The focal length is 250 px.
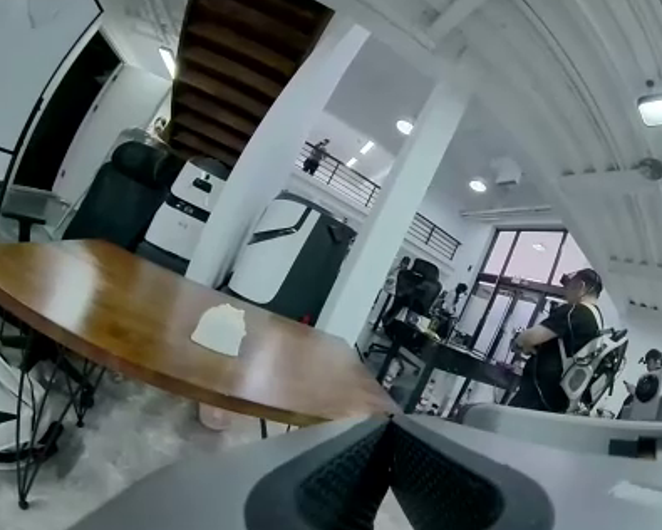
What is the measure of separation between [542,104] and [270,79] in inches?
92.28

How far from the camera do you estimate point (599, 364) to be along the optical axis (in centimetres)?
70.1

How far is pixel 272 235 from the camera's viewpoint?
1.756 meters

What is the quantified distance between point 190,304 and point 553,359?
4.858 ft

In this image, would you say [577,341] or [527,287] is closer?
[577,341]

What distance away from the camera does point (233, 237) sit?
2046 millimetres

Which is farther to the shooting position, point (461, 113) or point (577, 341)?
point (461, 113)

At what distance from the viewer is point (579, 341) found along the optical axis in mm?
792

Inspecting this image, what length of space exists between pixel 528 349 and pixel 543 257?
619.1cm

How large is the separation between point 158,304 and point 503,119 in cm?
235.7

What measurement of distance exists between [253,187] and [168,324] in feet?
5.254

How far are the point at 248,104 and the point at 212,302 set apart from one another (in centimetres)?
239.4

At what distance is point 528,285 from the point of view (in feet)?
17.234

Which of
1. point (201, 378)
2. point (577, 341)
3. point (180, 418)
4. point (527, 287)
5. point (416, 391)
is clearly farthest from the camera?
point (527, 287)

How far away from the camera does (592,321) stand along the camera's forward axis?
0.787 meters

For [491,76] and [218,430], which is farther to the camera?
[491,76]

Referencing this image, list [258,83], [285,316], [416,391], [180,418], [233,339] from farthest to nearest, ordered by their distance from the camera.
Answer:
[258,83] > [285,316] > [416,391] > [180,418] > [233,339]

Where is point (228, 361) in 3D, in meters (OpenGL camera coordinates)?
(-0.201, -0.178, -0.461)

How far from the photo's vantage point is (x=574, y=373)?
0.760 metres

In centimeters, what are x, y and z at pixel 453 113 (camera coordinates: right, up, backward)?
(77.3, 105.6, -146.1)

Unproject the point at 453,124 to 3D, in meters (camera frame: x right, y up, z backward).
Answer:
(0.770, 0.965, -1.465)

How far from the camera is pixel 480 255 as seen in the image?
670.2cm

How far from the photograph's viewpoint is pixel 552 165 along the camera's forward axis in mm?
1782
